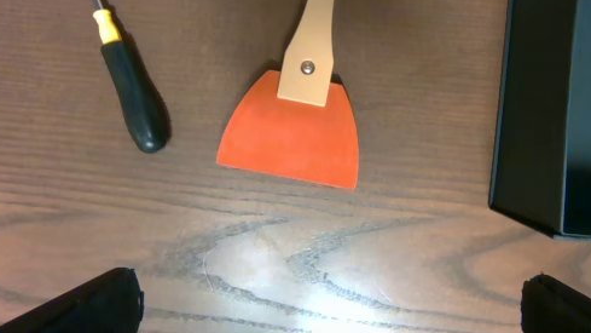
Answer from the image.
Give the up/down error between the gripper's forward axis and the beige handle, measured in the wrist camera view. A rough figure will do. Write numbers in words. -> one centimetre up
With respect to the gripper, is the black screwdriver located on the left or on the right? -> left
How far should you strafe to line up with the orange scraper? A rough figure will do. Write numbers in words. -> three centimetres left
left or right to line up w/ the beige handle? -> left
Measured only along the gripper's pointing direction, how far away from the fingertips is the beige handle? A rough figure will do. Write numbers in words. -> twenty centimetres
